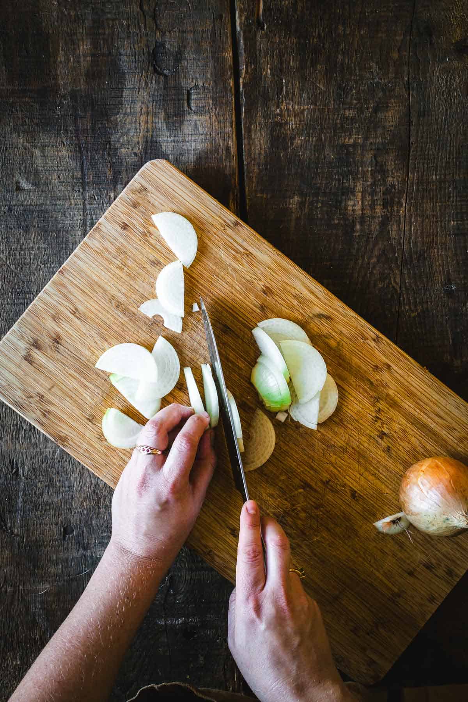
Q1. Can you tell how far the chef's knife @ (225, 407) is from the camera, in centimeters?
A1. 48.5 cm.

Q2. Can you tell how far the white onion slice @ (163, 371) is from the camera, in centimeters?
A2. 51.2 cm.

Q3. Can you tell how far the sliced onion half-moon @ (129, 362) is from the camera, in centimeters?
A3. 51.2 cm.

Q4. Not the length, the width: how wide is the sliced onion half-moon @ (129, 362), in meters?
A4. 0.028 m.

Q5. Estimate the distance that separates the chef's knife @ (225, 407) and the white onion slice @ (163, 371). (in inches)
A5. 2.7 in.

